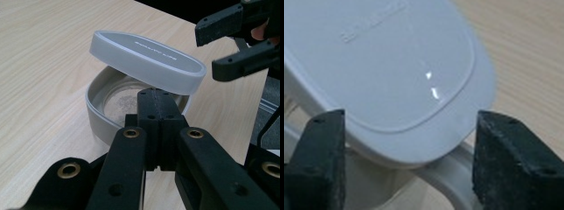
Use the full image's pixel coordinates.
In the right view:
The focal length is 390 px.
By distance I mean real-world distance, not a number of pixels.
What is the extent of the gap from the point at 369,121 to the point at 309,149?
52mm

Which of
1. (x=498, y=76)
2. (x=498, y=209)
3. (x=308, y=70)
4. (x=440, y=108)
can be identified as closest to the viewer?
(x=498, y=209)

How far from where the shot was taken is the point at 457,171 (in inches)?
5.55

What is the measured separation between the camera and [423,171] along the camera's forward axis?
0.461 feet

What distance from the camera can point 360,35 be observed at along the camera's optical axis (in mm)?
140

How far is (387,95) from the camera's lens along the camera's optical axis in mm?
135

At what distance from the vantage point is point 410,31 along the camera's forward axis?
0.501 feet

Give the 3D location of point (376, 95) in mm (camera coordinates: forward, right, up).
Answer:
(133, -16, 3)

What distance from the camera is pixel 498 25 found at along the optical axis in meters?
0.405

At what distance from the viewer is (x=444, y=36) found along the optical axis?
0.527 ft

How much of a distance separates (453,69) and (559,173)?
87mm

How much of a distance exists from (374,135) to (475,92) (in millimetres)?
50

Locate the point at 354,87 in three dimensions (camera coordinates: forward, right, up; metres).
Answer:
(0.131, -0.024, 0.006)

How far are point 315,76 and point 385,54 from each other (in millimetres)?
29

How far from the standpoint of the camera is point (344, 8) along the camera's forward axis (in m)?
0.142

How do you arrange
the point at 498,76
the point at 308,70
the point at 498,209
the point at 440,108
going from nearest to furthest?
1. the point at 498,209
2. the point at 308,70
3. the point at 440,108
4. the point at 498,76

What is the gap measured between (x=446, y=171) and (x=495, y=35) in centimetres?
27.4

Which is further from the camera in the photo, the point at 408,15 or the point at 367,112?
the point at 408,15

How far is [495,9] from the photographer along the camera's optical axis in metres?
0.428

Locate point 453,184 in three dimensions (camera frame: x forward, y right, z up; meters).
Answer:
(0.139, 0.010, -0.028)

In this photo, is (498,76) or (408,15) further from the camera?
(498,76)

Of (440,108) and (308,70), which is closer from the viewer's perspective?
(308,70)
